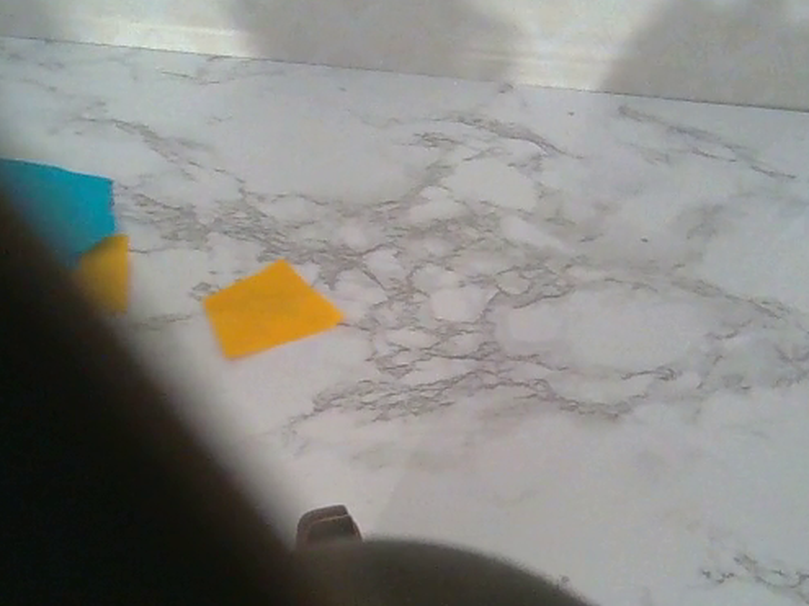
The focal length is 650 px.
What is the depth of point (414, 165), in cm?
39.5
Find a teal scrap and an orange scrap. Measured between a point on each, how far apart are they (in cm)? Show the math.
Teal scrap: at (49, 201), depth ≈ 34.6 cm
Orange scrap: at (272, 307), depth ≈ 33.0 cm
Offset across the image ≈ 13.7 cm
Depth offset = 34.6 - 33.0 = 1.6 cm
Distance = sqrt(offset across the image^2 + depth offset^2) = sqrt(13.7^2 + 1.6^2) = 13.8 cm
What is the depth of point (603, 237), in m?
0.38
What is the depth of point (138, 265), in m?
0.33
